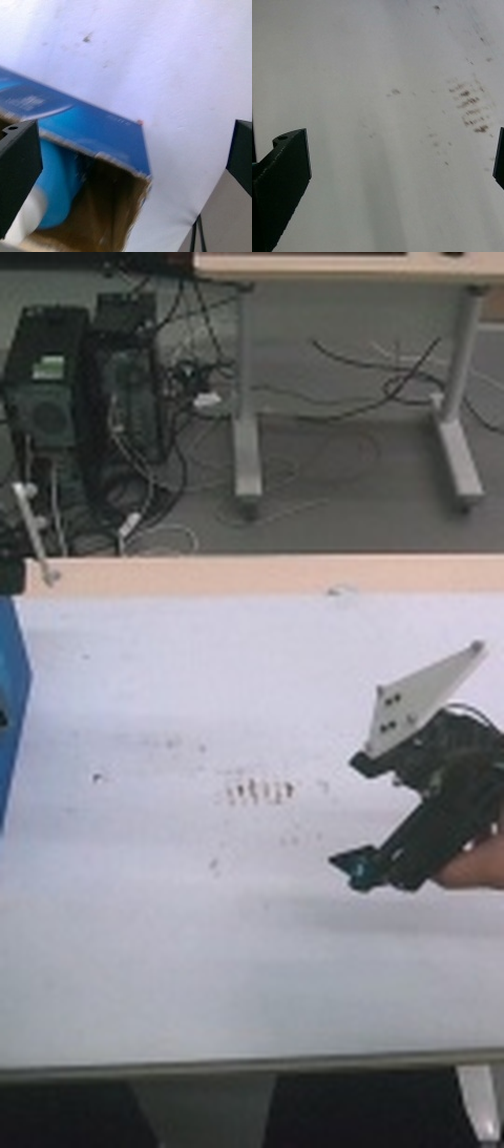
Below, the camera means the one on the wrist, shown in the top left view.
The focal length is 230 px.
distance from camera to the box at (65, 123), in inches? 7.6in.
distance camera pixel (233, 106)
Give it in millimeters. Maybe 326mm.
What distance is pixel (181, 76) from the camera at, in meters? I'd say 0.315m.
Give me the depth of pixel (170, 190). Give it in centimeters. 35.8cm, roughly.
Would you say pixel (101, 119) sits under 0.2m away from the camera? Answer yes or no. no
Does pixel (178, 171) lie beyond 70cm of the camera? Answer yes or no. no
